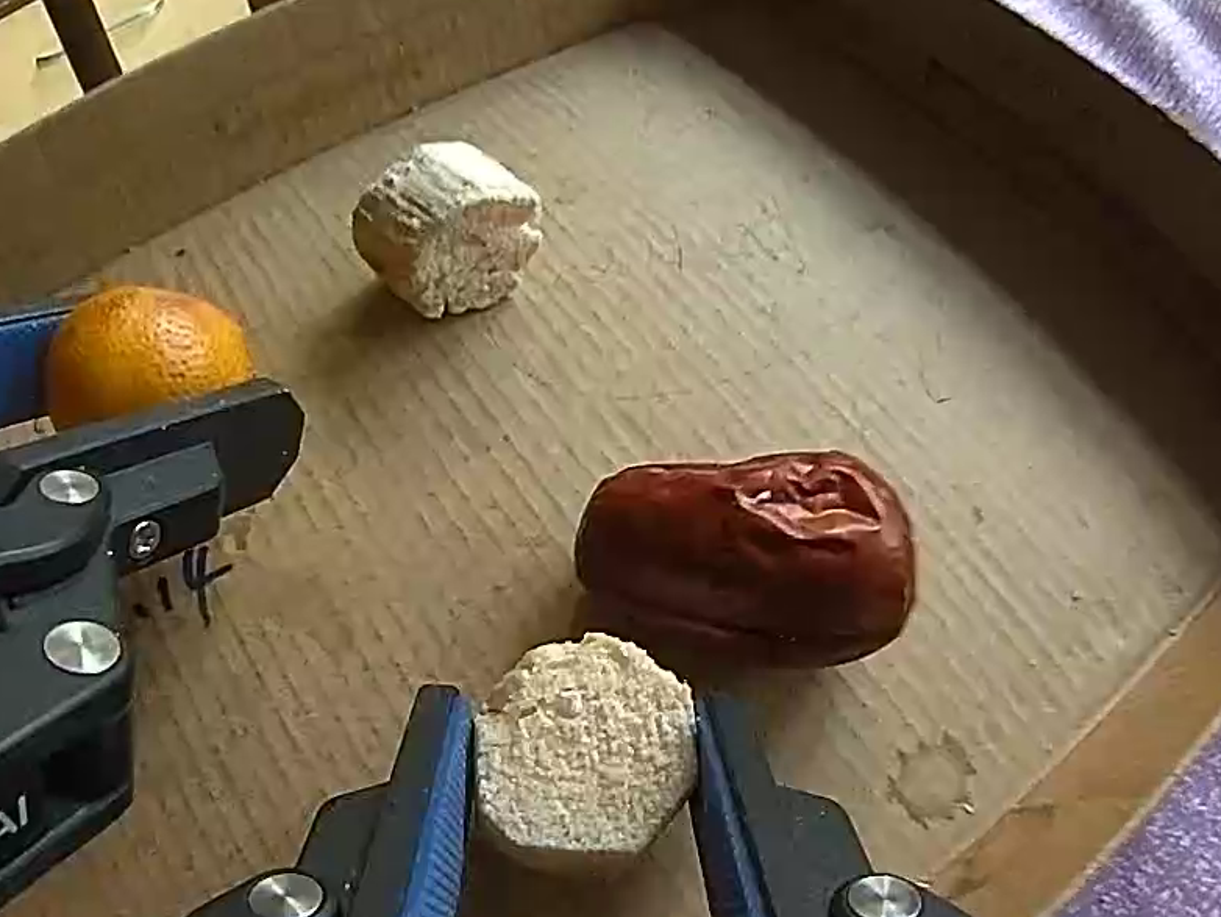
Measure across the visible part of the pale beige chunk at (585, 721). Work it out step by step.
True span ≈ 3.1 cm
Edges: (583, 877), (587, 633)
Apparent span = √((587 - 583)² + (877 - 633)²) = 244 px
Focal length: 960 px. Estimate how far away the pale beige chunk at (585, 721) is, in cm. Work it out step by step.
Distance from the camera = focal length · true span / apparent span = 960 · 3.1 / 244 = 12.2 cm
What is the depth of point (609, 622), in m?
0.147
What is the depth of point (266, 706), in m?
0.141
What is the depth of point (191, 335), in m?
0.130
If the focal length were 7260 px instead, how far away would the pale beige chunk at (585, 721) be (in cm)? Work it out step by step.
Distance from the camera = focal length · true span / apparent span = 7260 · 3.1 / 244 = 92.2 cm
